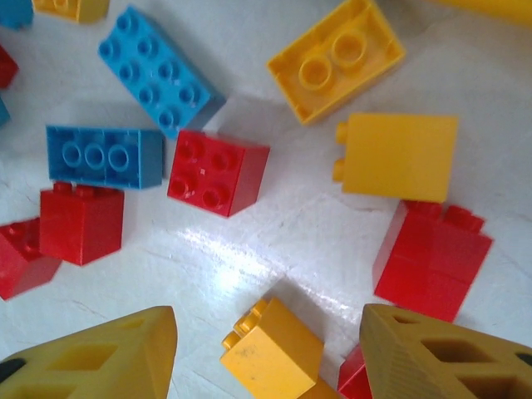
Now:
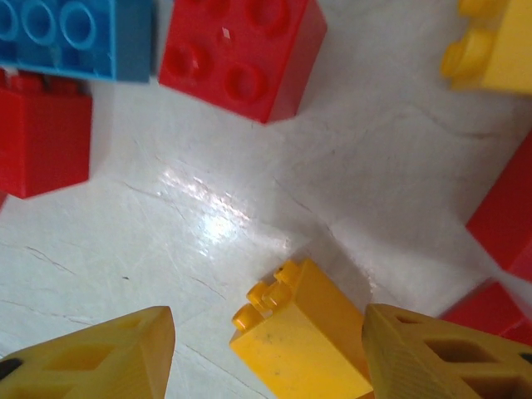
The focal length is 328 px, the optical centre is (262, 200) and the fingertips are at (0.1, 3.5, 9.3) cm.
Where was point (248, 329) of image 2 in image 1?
[231, 348]
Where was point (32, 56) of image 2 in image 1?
[90, 175]
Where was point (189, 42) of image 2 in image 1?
[183, 176]
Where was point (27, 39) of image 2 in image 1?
[86, 166]
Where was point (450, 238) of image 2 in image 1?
[364, 276]
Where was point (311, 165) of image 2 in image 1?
[269, 233]
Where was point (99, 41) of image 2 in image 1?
[131, 167]
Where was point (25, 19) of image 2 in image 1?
[86, 155]
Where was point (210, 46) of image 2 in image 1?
[195, 178]
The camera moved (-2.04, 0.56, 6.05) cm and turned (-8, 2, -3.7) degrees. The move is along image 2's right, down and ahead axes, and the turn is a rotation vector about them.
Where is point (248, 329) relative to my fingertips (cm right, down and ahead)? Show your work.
Same point in image 1: (231, 348)
Lens distortion: small
Without the rotation = (231, 348) rotated by (8, -2, 3.7) degrees = (214, 294)
Parallax in y = 294 - 329 = -35 px
Pixels from centre = 294 - 200 = 94 px
Depth = (focal length × move down - pixels from centre × move ahead) / parallax = (328 × 0.56 - 94 × 6.05) / (-35) = (183.68 - 568.7) / (-35) = -385.02 / (-35) = 11.0 cm
Right of the camera = (x - centre x) × depth / focal length = (248 - 262) × 11.0 / 328 = -0.5 cm
Down from the camera = (y - centre y) × depth / focal length = (329 - 200) × 11.0 / 328 = 4.3 cm
Offset = (right, down, depth) - fingertips = (-0.5, 4.3, 11.0) - (0.1, 3.5, 9.3) = (-0.6, 0.8, 1.7) cm
Between the fingers? maybe
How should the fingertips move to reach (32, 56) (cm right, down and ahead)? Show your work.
Same point in image 1: (90, 175)
Lens distortion: small
Without the rotation = (90, 175) rotated by (8, -2, 3.7) degrees = (74, 115)
Parallax in y = 115 - 56 = 59 px
Pixels from centre = 115 - 200 = -85 px
Depth = (focal length × move down - pixels from centre × move ahead) / parallax = (328 × 0.56 - (-85) × 6.05) / 59 = (183.68 - (-514.25)) / 59 = 697.93 / 59 = 11.8 cm
Right of the camera ≈ -8.4 cm
Down from the camera ≈ -5.3 cm
Offset = (right, down, depth) - fingertips = (-8.4, -5.3, 11.8) - (0.1, 3.5, 9.3) = (-8.5, -8.8, 2.5) cm
Between the fingers? no
